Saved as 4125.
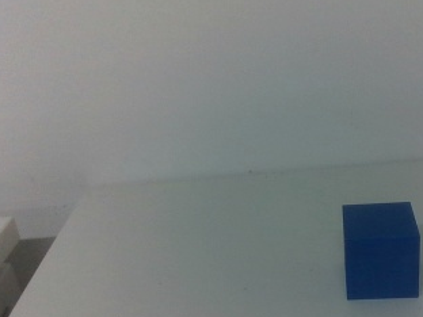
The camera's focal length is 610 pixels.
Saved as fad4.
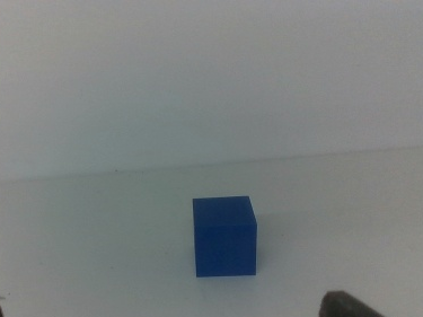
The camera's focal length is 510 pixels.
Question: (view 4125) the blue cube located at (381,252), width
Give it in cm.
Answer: 4.9

